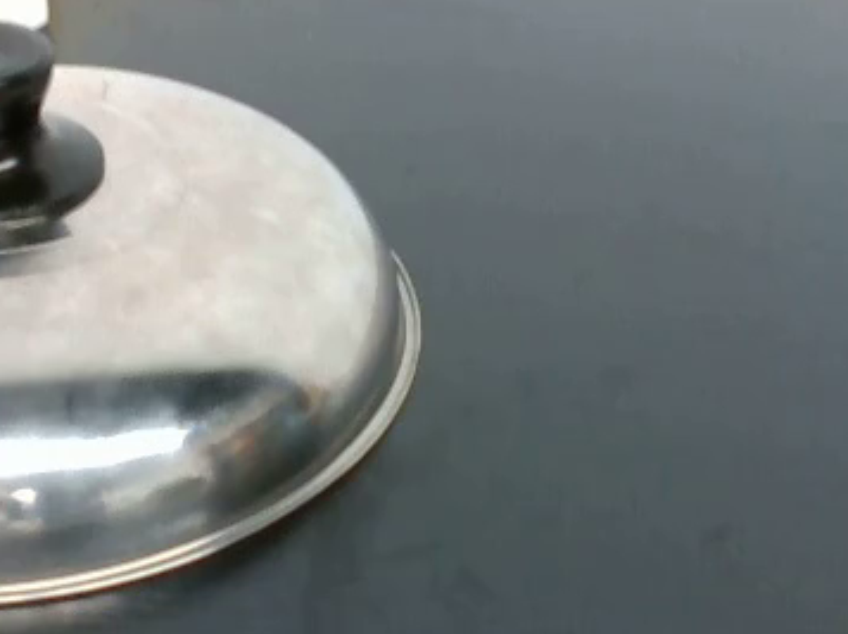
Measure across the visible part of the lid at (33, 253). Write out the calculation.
Physical size ≈ 13.9 cm
Opposite edges: (33, 32), (33, 599)
Size in pixels = 599 - 32 = 567 px
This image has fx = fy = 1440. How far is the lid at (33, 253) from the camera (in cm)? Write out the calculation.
Distance = focal length × physical size / size in pixels = 1440 × 13.9 / 567 = 35.3 cm
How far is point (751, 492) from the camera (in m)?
0.368
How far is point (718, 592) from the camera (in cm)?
34.0
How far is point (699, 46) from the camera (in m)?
0.562
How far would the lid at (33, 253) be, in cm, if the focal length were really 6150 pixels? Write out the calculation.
Distance = focal length × physical size / size in pixels = 6150 × 13.9 / 567 = 150.8 cm
